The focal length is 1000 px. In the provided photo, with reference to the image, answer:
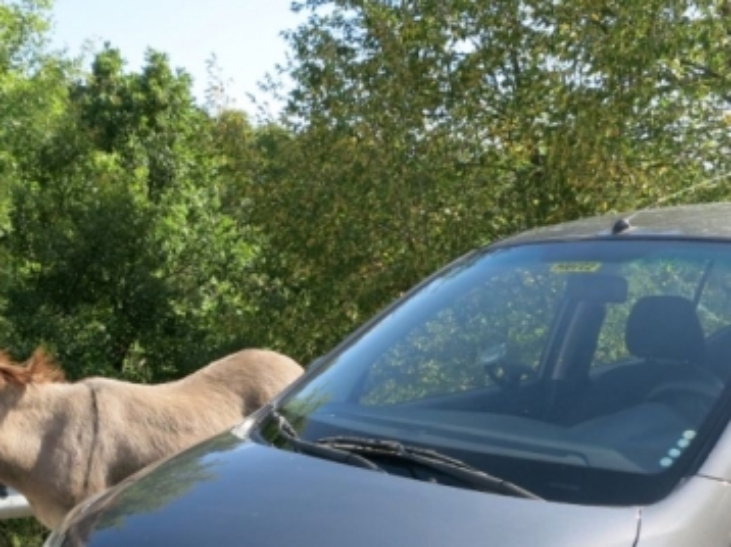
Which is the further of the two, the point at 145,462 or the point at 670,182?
the point at 670,182

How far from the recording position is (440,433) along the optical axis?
2.81 meters

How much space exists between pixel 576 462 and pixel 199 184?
9732 millimetres

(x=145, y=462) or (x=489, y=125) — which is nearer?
(x=145, y=462)

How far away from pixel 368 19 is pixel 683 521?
20.1ft

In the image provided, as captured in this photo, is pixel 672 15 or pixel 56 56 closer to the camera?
pixel 672 15

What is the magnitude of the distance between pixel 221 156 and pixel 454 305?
266 inches

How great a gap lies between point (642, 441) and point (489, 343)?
0.87 m

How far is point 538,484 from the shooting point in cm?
243

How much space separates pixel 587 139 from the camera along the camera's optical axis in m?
7.14

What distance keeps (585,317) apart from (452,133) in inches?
177

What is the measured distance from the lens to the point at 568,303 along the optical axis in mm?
3313

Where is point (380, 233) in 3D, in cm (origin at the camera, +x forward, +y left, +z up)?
(764, -10, 28)

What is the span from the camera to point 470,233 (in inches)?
292

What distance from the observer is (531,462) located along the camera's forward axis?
2.56 metres

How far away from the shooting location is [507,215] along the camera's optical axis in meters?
7.54

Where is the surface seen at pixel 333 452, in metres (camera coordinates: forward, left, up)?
(2.75, 0.09, -0.49)

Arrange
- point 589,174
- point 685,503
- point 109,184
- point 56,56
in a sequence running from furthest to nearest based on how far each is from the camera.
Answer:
1. point 56,56
2. point 109,184
3. point 589,174
4. point 685,503

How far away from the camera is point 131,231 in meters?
10.8

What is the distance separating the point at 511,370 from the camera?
125 inches

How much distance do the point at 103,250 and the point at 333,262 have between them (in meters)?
3.76

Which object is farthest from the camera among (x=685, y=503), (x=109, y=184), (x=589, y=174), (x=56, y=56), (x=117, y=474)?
(x=56, y=56)

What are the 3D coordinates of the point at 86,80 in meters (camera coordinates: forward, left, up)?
(12.25, 3.39, 2.32)
